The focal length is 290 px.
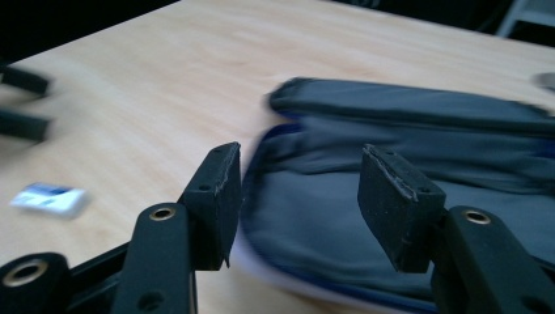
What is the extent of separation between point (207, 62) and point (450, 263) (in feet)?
1.075

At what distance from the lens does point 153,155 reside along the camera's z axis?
23.2cm

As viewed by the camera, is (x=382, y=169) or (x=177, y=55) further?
(x=177, y=55)

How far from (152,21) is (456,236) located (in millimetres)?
483

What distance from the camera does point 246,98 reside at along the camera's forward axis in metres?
0.284

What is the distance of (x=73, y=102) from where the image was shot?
28.6cm

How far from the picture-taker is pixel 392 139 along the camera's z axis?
20.6 centimetres

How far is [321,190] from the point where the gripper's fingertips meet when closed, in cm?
8.5

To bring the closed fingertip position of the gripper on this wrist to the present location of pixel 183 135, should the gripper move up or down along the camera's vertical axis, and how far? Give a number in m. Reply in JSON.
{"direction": "up", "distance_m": 0.025}

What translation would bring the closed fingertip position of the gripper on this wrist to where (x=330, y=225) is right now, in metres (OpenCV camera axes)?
(0.023, 0.035, 0.060)

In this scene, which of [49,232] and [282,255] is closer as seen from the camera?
[282,255]

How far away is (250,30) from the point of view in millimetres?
396

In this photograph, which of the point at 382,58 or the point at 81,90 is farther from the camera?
the point at 382,58

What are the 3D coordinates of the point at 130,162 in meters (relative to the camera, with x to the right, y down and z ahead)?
(-0.117, 0.005, 0.227)

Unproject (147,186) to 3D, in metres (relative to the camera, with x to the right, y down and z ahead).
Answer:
(-0.096, 0.022, 0.210)

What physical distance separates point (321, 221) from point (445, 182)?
0.332 feet

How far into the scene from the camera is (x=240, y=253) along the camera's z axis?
0.565 feet

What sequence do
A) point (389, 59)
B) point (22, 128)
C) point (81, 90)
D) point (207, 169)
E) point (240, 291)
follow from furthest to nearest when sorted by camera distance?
point (389, 59) > point (81, 90) > point (22, 128) > point (240, 291) > point (207, 169)

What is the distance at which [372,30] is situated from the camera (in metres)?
0.389

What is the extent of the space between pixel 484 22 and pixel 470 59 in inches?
61.57

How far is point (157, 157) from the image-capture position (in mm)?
231

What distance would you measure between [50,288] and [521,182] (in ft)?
0.846

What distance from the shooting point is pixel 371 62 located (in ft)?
1.081

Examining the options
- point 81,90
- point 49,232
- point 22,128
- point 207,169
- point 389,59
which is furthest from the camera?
point 389,59

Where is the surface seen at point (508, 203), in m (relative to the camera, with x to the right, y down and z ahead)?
(0.157, 0.032, 0.192)

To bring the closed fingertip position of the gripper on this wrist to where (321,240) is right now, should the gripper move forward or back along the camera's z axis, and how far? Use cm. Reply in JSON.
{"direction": "forward", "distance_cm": 5.5}

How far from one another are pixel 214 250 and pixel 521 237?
0.197 meters
